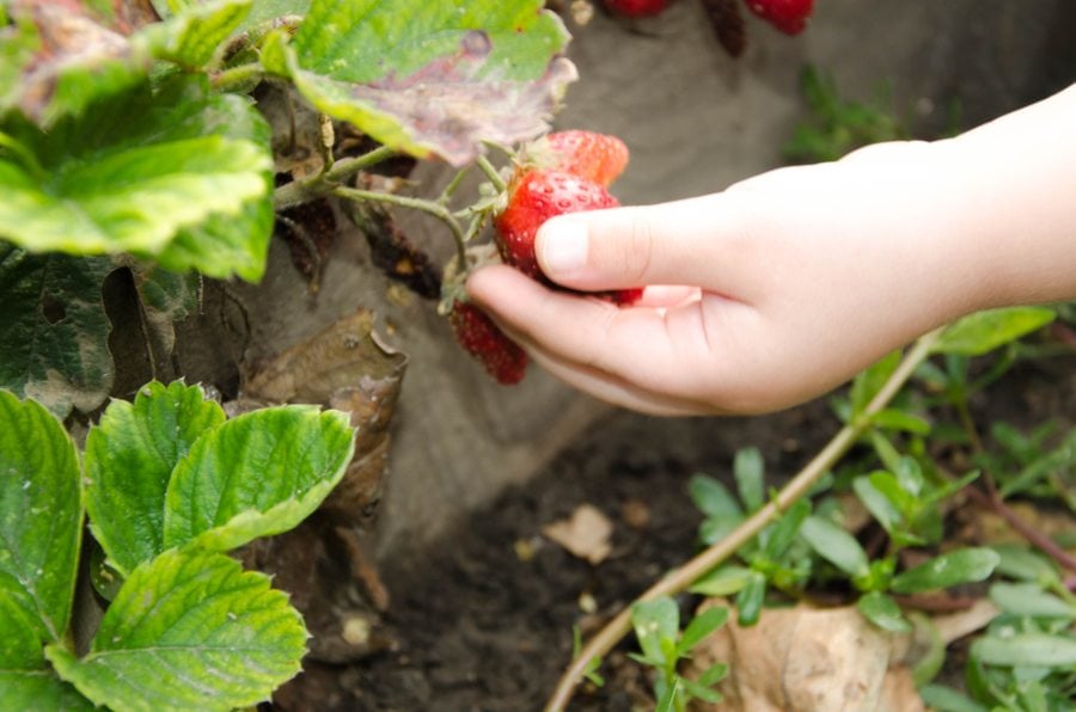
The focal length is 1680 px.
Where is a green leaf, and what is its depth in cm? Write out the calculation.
Pixel: (140, 465)
Opposite edges: (109, 560), (176, 381)
Apparent size = sqrt((176 - 109)**2 + (560 - 381)**2) = 191 px
True size ~ 3.4 cm
Distance from the camera = focal length * true size / apparent size = 1680 * 3.4 / 191 = 29.9 cm
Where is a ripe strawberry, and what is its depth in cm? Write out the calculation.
Pixel: (539, 209)
Opposite edges: (508, 204), (641, 290)
Apparent size = sqrt((641 - 508)**2 + (290 - 204)**2) = 158 px
True size ~ 3.1 cm
Distance from the camera = focal length * true size / apparent size = 1680 * 3.1 / 158 = 33.0 cm
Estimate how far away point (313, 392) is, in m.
0.359
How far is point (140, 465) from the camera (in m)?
0.298
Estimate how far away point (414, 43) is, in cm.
28.5
